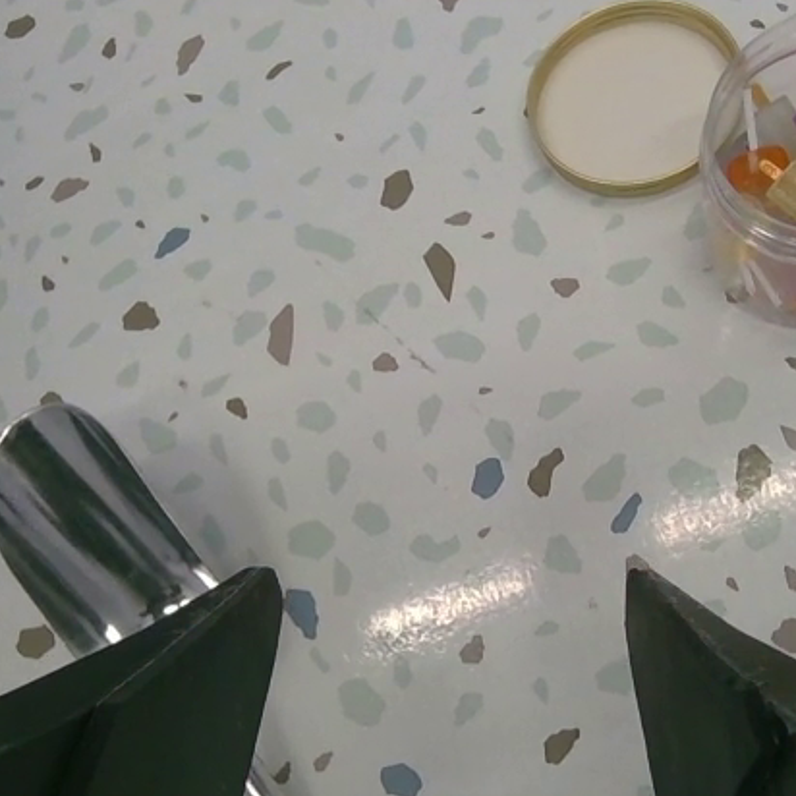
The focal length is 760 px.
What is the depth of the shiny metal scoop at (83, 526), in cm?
25.6
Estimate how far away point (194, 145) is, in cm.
35.6
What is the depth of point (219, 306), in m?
0.33
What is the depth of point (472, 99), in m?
0.33
